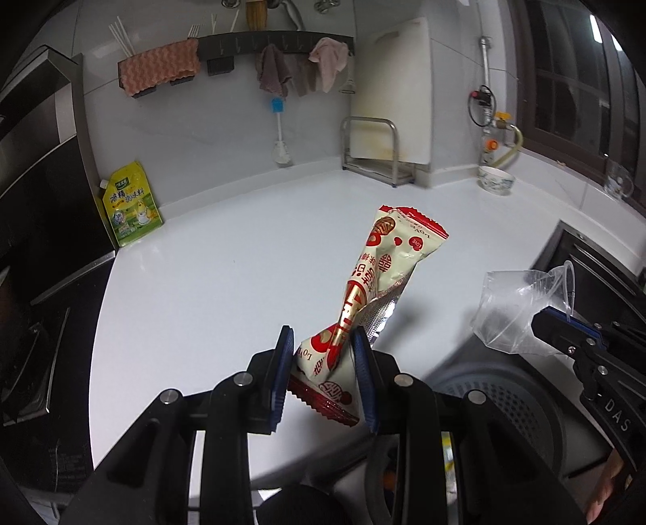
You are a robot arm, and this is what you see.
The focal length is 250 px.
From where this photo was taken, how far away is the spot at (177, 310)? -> The spot at (177, 310) sits about 278 millimeters away.
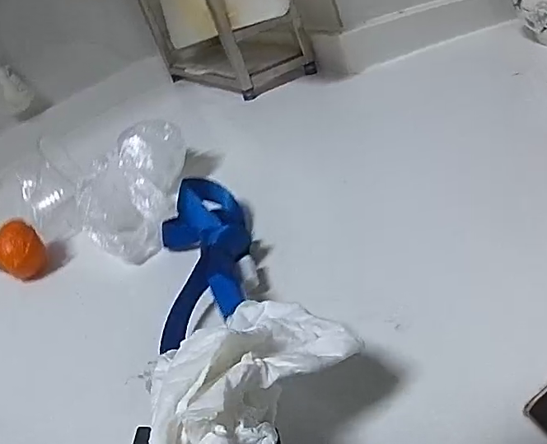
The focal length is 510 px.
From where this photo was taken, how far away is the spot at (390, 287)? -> The spot at (390, 287) sits about 202 millimeters away.
